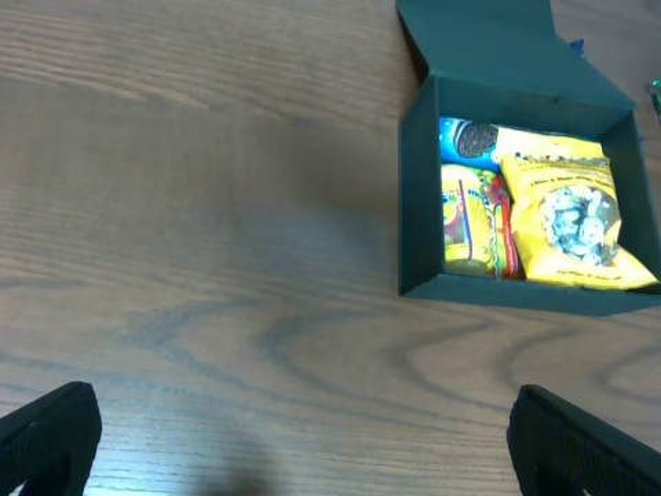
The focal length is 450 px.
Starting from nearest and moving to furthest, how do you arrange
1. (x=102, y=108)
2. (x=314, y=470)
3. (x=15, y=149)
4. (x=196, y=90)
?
1. (x=314, y=470)
2. (x=15, y=149)
3. (x=102, y=108)
4. (x=196, y=90)

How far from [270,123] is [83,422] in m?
0.380

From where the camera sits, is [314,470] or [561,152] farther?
[561,152]

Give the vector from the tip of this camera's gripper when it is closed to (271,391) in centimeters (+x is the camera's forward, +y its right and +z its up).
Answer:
(26.1, -4.0, -8.2)

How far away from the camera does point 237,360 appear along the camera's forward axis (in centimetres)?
35.7

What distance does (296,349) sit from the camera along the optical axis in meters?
0.370

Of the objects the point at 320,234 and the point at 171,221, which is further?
the point at 320,234

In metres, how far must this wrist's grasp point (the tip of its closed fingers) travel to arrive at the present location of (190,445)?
0.281

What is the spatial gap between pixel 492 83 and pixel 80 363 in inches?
16.47

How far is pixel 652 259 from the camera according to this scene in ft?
1.265

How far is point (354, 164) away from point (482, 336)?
19.8 cm

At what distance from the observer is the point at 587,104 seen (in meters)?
0.425

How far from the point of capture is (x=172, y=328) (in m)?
0.354

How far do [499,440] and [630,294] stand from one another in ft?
0.510

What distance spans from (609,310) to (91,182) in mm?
467

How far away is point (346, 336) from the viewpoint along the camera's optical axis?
383 millimetres

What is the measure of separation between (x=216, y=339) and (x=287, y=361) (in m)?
0.060

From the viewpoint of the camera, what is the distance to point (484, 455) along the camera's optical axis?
0.376 m

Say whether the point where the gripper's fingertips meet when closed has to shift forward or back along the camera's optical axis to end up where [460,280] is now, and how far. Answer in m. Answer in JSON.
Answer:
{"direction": "forward", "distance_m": 0.244}

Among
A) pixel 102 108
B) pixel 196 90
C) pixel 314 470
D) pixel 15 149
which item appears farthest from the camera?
pixel 196 90

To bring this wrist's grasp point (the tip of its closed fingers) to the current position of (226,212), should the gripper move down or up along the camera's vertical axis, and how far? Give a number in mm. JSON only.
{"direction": "up", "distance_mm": 65}

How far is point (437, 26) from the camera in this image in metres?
0.491

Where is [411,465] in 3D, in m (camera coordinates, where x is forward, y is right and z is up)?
(0.361, 0.064, -0.174)

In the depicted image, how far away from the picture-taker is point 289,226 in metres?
0.403

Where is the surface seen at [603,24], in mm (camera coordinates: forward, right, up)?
(576, 339, 279)

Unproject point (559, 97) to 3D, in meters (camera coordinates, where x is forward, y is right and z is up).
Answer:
(0.419, 0.208, 0.137)
